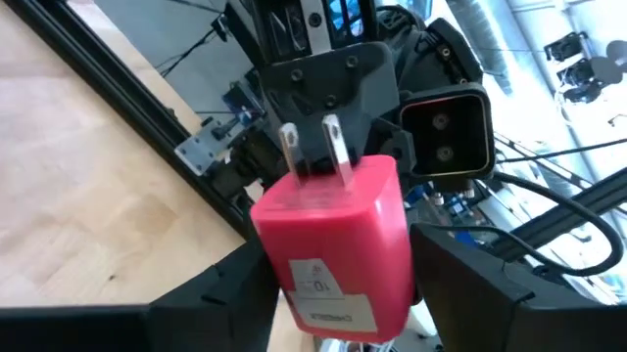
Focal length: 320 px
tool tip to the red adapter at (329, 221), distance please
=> roughly 4.2 centimeters
